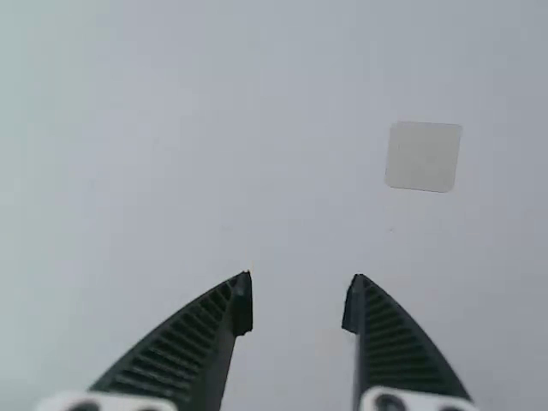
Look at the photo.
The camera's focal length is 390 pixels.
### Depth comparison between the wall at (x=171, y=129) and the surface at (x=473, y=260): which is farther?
The wall at (x=171, y=129)

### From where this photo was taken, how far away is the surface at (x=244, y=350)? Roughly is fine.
Roughly 41 cm

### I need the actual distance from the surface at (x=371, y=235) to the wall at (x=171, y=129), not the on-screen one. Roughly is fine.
Roughly 23 cm

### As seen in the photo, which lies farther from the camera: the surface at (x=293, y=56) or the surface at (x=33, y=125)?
The surface at (x=33, y=125)

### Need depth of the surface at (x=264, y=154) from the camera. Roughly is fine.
Roughly 39 cm

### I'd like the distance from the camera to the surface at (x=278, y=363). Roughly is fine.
Roughly 41 cm

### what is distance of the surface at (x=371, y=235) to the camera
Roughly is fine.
Roughly 37 cm

